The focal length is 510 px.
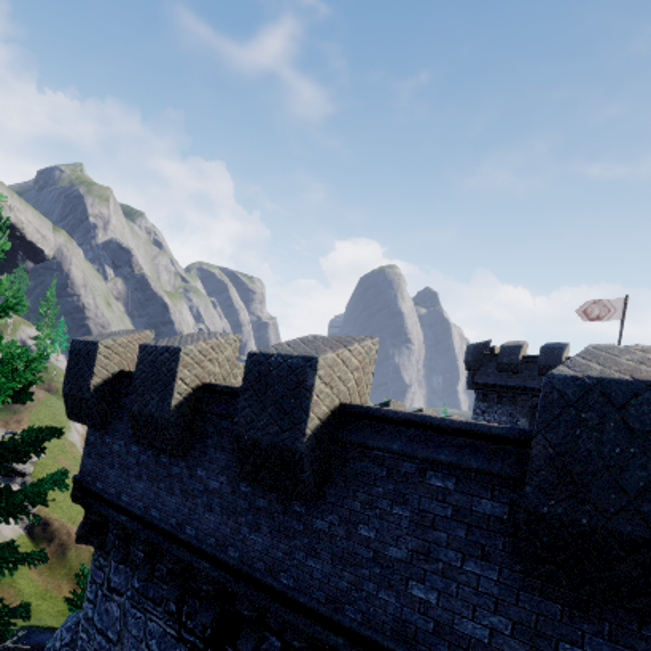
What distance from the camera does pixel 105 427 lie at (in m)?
10.2

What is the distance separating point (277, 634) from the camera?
6.81m

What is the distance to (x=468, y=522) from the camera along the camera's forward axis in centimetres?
511

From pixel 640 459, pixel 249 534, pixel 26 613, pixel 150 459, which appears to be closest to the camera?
pixel 640 459

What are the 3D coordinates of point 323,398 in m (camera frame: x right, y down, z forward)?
(-0.03, 0.95, 6.35)

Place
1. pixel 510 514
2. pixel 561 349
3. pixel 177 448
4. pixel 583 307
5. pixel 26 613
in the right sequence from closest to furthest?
pixel 510 514 < pixel 177 448 < pixel 26 613 < pixel 561 349 < pixel 583 307

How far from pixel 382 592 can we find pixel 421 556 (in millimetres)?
664

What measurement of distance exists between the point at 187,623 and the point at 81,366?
558cm

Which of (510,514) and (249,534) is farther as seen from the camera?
(249,534)

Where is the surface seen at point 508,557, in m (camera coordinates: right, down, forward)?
(1.75, 2.25, 4.79)

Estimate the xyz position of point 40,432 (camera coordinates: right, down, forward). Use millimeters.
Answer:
(-6369, 2400, 10729)

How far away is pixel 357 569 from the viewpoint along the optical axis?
575 cm

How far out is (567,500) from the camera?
13.6ft

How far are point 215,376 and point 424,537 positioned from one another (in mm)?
4733

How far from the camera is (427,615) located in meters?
5.10

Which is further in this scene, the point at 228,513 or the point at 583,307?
the point at 583,307

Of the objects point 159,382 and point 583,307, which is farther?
point 583,307

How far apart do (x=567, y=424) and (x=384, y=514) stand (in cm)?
236

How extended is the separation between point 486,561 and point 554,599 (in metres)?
0.66

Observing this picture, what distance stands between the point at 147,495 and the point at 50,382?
77497 millimetres

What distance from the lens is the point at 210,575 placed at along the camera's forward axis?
734cm

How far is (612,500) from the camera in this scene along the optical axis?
3.98m

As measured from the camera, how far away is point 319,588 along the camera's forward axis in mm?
6005
